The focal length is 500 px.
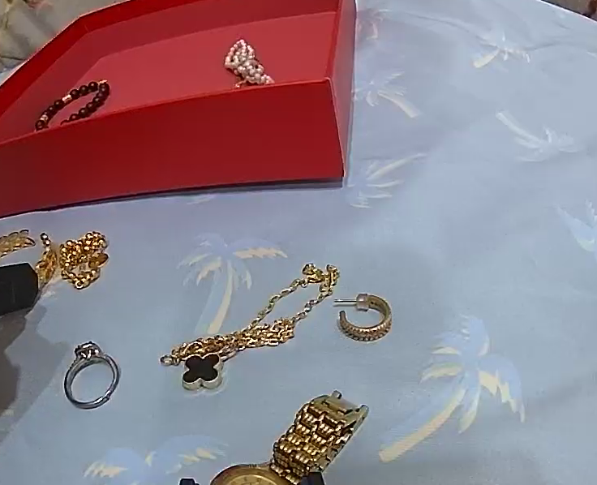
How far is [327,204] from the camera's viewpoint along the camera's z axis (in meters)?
0.218

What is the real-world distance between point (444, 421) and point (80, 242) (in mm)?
178

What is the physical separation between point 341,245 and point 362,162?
0.063m

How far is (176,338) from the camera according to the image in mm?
167

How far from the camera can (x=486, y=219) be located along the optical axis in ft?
0.656

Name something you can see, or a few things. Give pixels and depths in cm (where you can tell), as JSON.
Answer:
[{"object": "tray", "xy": [169, 152], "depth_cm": 22.1}, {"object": "clover necklace", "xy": [250, 334]}, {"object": "silver ring", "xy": [92, 375]}, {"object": "gold hoop earring", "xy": [363, 318]}]

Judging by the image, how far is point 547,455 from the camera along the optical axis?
11.7cm

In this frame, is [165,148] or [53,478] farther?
[165,148]

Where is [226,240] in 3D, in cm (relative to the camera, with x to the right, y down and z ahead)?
(-3.0, -0.1, 20.8)

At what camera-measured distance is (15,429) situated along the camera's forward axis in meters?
0.141

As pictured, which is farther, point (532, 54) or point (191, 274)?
point (532, 54)

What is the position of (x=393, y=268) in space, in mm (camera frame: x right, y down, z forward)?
(35, 9, 183)

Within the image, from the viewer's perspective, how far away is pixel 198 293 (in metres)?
0.184

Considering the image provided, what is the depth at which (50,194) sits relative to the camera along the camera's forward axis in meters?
0.245

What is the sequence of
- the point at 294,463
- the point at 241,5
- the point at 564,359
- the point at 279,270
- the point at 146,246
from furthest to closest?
the point at 241,5 → the point at 146,246 → the point at 279,270 → the point at 564,359 → the point at 294,463

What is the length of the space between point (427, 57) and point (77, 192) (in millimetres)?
225

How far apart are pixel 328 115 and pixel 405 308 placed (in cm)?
8.5

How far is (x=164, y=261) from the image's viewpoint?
0.664ft
